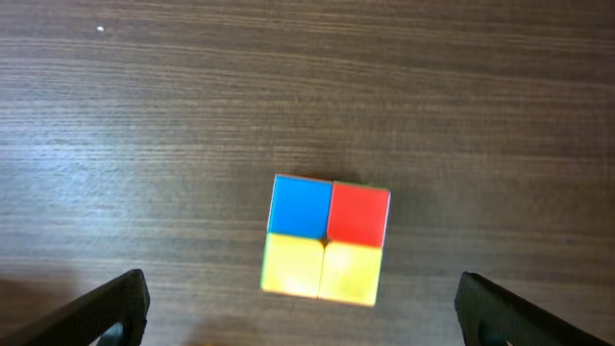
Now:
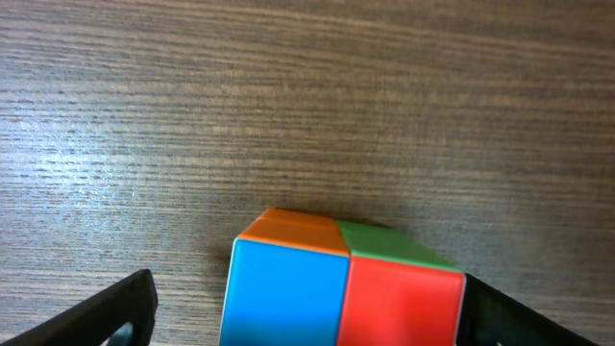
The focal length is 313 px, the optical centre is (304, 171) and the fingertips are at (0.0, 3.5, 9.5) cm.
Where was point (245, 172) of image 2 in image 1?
[272, 154]
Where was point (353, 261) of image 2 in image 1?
[334, 185]
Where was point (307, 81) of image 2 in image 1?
[309, 97]
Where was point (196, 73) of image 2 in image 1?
[241, 93]
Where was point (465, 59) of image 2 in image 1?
[407, 81]
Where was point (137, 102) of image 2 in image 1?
[204, 111]
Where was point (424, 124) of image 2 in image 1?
[383, 122]
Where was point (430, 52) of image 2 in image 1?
[386, 78]
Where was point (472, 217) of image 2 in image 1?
[415, 180]
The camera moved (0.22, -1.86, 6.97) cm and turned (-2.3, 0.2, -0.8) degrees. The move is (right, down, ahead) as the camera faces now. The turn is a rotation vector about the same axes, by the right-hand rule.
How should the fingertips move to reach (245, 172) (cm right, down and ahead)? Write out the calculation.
In image 1: (272, 154)
Lens distortion: small
Without the rotation = (272, 154) rotated by (2.3, -0.2, 0.8) degrees = (271, 141)
Parallax in y = 141 - 172 = -31 px
Pixels from centre = 141 - 171 = -30 px
Depth = (focal length · move down - pixels from centre · move ahead) / parallax = (313 · (-1.86) - (-30) · 6.97) / (-31) = (-582.18 - (-209.1)) / (-31) = -373.08 / (-31) = 12.0 cm
Right of the camera = (x - centre x) · depth / focal length = (245 - 304) · 12.0 / 313 = -2.3 cm
Down from the camera = (y - centre y) · depth / focal length = (172 - 171) · 12.0 / 313 = 0.0 cm
Offset = (right, down, depth) - fingertips = (-2.3, 0.0, 12.0) - (0.0, 3.5, 9.5) = (-2.3, -3.5, 2.5) cm
Between the fingers? no
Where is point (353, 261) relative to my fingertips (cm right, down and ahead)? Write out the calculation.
In image 1: (334, 185)
Lens distortion: small
Without the rotation = (334, 185) rotated by (2.3, -0.2, 0.8) degrees = (333, 173)
Parallax in y = 173 - 261 = -88 px
Pixels from centre = 173 - 171 = 2 px
Depth = (focal length · move down - pixels from centre · move ahead) / parallax = (313 · (-1.86) - 2 · 6.97) / (-88) = (-582.18 - 13.94) / (-88) = -596.12 / (-88) = 6.8 cm
Right of the camera = (x - centre x) · depth / focal length = (353 - 304) · 6.8 / 313 = 1.1 cm
Down from the camera = (y - centre y) · depth / focal length = (261 - 171) · 6.8 / 313 = 2.0 cm
Offset = (right, down, depth) - fingertips = (1.1, 2.0, 6.8) - (0.0, 3.5, 9.5) = (1.1, -1.5, -2.7) cm
Between the fingers? no
